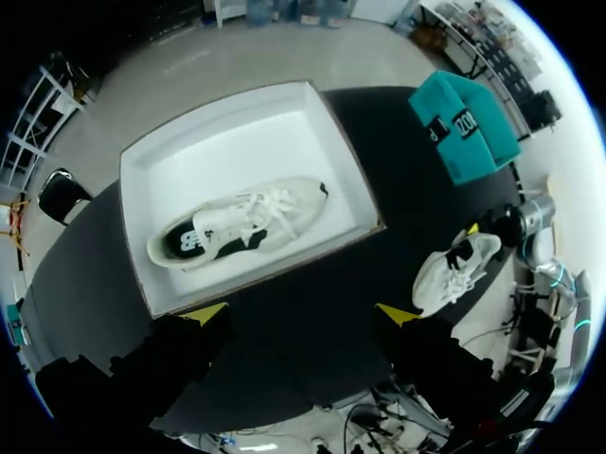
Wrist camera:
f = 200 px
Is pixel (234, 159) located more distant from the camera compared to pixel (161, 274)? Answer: Yes.
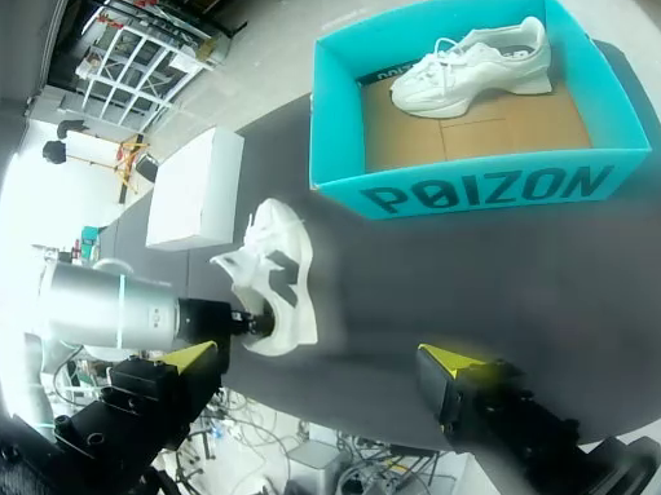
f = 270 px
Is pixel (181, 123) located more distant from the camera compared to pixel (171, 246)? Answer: Yes.
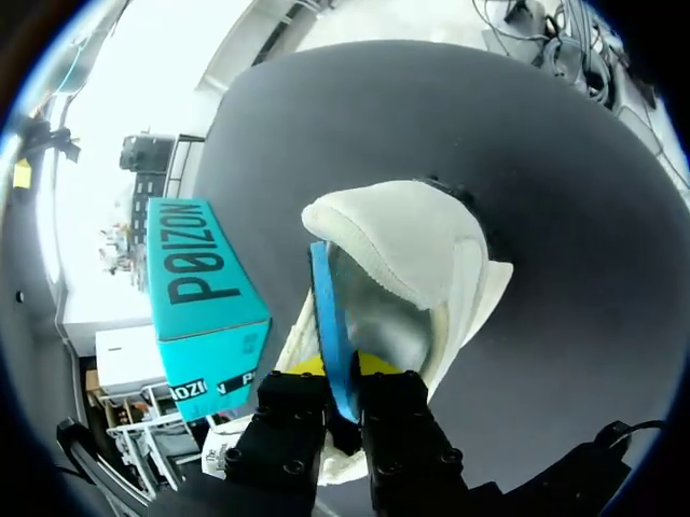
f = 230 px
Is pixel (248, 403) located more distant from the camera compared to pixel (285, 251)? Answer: Yes.
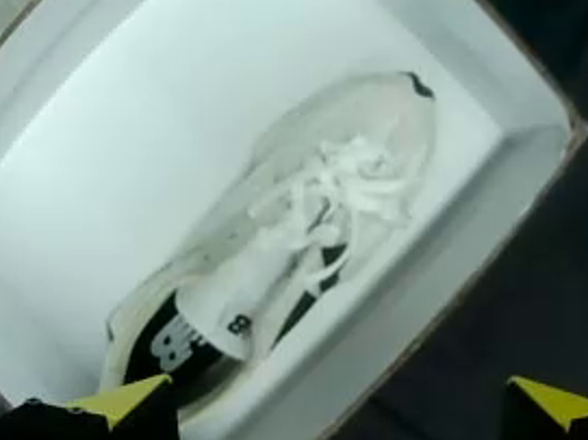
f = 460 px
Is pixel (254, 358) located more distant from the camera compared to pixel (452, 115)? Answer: No.
